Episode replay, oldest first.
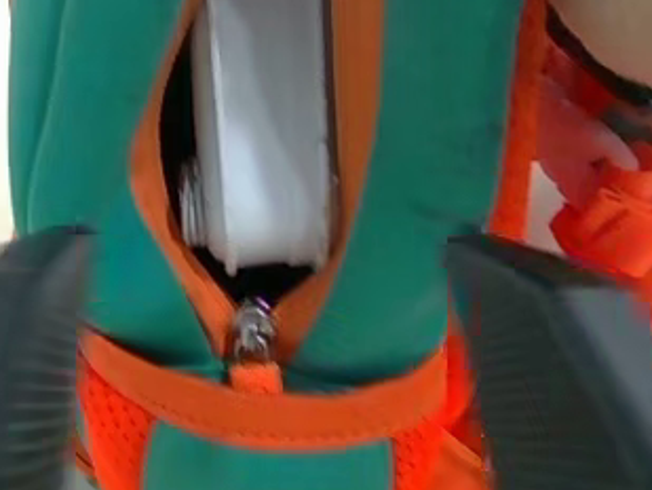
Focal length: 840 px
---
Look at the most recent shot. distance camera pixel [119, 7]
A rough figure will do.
4 inches
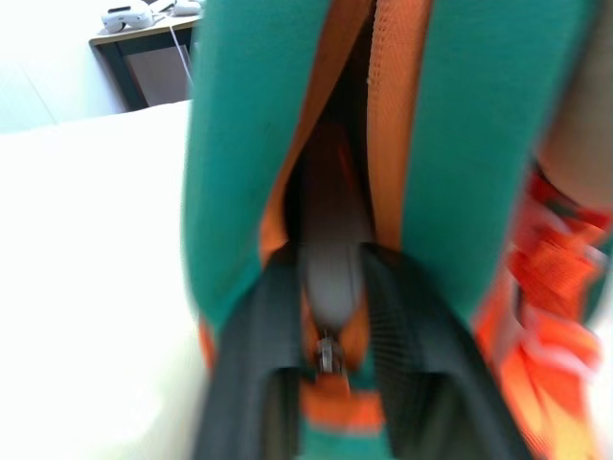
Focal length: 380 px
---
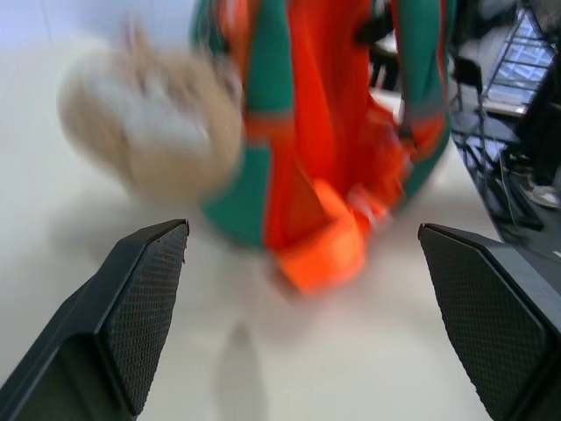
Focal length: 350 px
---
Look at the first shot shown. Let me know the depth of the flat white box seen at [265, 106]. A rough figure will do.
5 inches
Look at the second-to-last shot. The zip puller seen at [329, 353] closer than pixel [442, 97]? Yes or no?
no
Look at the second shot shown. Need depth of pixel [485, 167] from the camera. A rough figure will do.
3 inches
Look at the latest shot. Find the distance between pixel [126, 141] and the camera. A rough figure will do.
6 inches
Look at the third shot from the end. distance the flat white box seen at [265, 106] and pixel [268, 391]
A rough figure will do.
2 inches
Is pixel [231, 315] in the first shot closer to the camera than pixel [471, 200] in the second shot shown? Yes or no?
no
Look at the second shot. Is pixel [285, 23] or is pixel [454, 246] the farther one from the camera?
pixel [454, 246]
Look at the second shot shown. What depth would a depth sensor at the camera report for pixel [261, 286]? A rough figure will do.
3 inches
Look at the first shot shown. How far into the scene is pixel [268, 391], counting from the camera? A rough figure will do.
5 inches
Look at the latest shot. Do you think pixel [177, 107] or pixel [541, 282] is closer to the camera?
pixel [541, 282]
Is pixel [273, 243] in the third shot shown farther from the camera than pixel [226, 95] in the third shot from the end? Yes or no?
yes
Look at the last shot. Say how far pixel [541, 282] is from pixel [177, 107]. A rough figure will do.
5 inches
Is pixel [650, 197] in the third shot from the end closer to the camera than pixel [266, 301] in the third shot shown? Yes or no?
yes
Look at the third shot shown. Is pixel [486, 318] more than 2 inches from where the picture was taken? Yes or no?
yes
